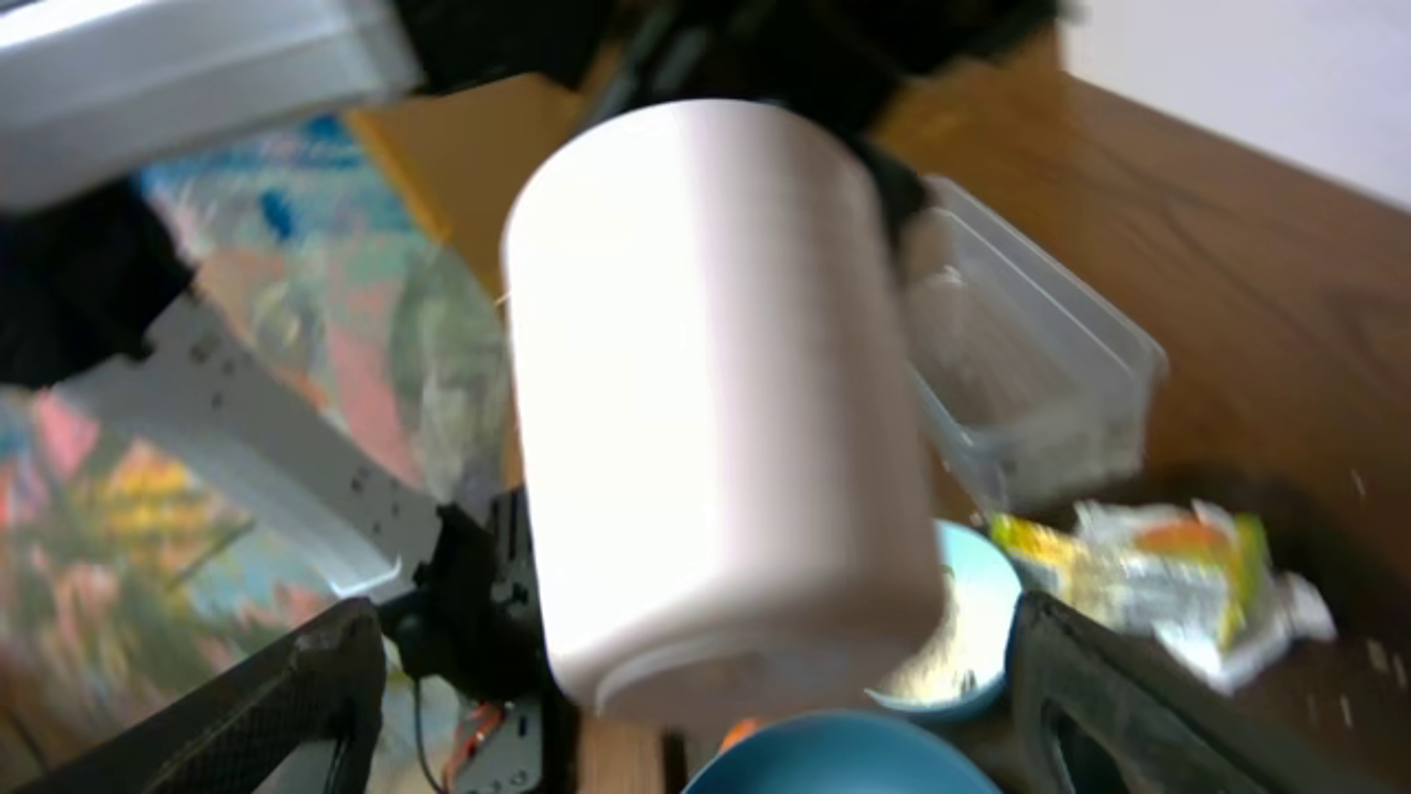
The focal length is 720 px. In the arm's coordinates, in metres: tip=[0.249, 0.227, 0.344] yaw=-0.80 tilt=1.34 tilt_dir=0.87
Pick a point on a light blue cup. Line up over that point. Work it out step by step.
Light blue cup: at (977, 561)
Where the gripper would land: (697, 656)
Error right in the picture ≈ 0.053 m
Error up in the picture ≈ 0.220 m
Picture right, in the arm's axes = (cos(yaw), sin(yaw)) = (cos(-0.80), sin(-0.80)) = (0.697, -0.717)
Picture up, in the arm's axes = (-sin(yaw), cos(yaw)) = (0.717, 0.697)
Move = error right * picture right + error up * picture up = 0.053 * (0.697, -0.717) + 0.220 * (0.717, 0.697) = (0.195, 0.115) m
Target = tip + move = (0.249, 0.227) + (0.195, 0.115) = (0.444, 0.342) m
Length of the move = sqrt(0.195^2 + 0.115^2) = 0.226 m
Lined up to begin with (within 0.02 m)? 0.226 >= 0.02, so no
